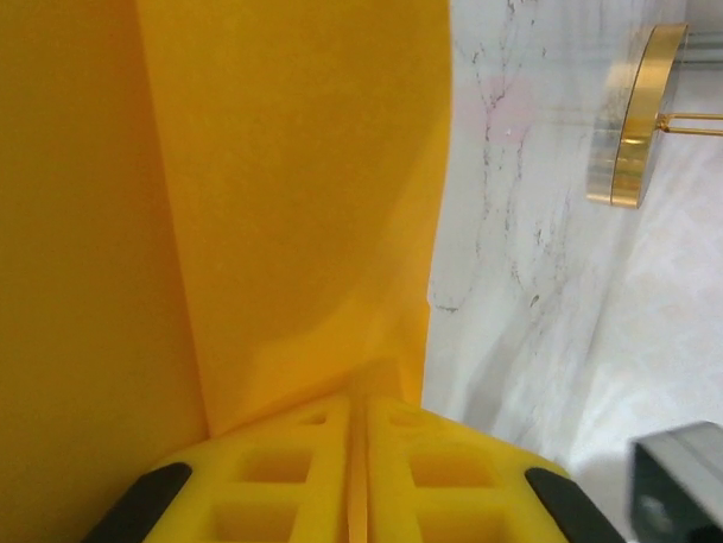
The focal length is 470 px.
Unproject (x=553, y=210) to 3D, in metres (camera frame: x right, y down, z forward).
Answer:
(0.096, -0.030, 0.232)

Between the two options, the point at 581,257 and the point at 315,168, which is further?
the point at 581,257

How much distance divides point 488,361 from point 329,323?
130mm

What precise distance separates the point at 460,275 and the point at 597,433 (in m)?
0.61

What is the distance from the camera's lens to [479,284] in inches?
6.38

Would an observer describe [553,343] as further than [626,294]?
No

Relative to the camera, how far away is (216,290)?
6.7cm

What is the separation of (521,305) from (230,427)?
0.18m

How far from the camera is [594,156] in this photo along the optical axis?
29.0 centimetres

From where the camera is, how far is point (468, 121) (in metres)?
0.12

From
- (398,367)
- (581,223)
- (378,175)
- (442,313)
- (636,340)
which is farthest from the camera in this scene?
(636,340)

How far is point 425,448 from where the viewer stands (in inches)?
2.73

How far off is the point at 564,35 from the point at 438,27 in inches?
4.16

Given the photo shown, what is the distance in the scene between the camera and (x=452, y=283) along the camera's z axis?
0.464ft

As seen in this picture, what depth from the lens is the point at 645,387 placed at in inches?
24.09

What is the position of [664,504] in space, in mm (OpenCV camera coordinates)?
(83, 64, 127)

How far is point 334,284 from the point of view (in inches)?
3.42

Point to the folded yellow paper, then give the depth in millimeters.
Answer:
[284, 169], 71 millimeters
